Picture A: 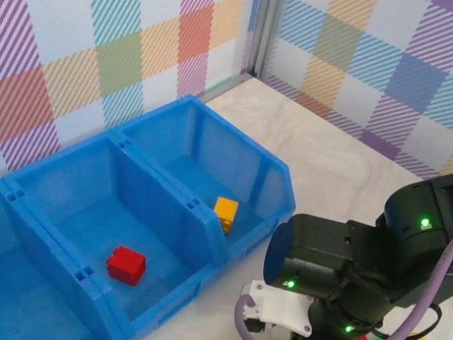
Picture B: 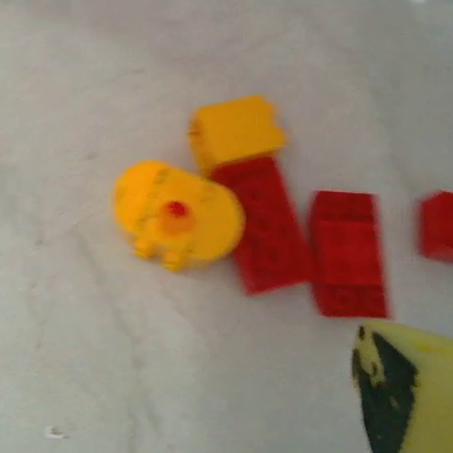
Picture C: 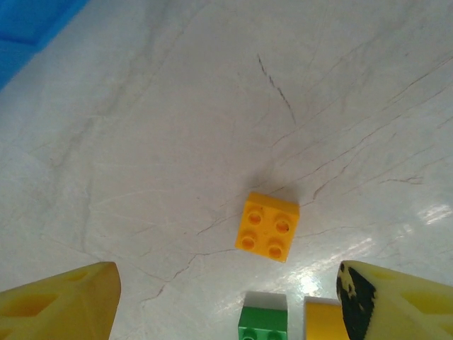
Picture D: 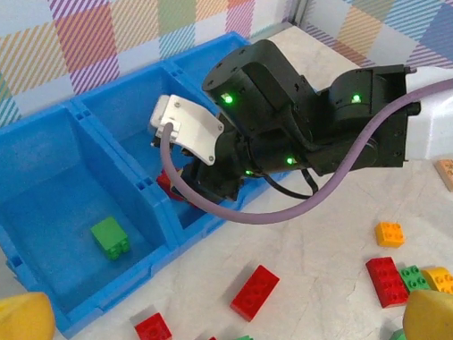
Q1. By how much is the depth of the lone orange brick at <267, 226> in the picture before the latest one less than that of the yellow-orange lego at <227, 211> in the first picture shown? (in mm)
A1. 433 mm

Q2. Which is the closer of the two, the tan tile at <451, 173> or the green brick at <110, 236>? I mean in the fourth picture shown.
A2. the green brick

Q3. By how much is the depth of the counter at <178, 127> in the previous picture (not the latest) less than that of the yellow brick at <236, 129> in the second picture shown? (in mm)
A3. 64 mm

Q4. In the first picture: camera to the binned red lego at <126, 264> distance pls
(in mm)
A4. approximately 510 mm

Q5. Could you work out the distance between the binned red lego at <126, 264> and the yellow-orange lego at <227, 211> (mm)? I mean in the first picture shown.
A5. approximately 169 mm

